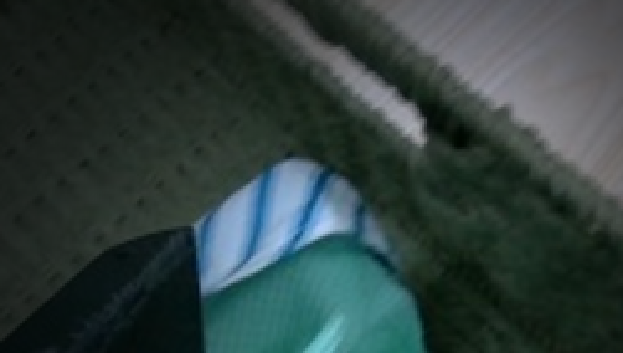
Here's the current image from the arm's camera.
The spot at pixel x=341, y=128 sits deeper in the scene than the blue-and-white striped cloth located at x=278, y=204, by 41 mm.
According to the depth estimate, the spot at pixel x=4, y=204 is 275 mm from the camera.
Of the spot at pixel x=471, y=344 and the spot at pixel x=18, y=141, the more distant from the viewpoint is the spot at pixel x=18, y=141.
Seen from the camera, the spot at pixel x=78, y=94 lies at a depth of 290 mm.
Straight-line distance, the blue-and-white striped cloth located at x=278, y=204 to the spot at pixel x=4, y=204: 143 mm.
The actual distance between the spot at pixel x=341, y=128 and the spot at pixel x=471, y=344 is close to 81 mm.
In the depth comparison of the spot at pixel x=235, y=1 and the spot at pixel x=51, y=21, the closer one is the spot at pixel x=235, y=1.
